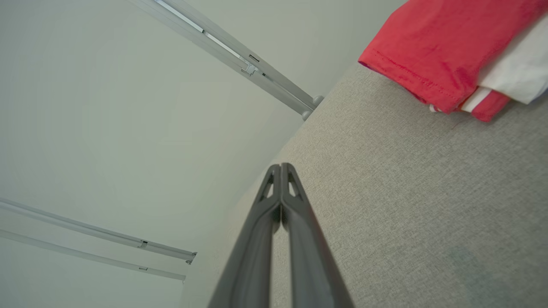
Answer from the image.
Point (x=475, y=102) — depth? approx. 6.1 inches
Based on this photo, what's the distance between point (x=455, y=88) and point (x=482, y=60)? approx. 1.0 inches
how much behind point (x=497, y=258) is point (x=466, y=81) approx. 1.6 inches
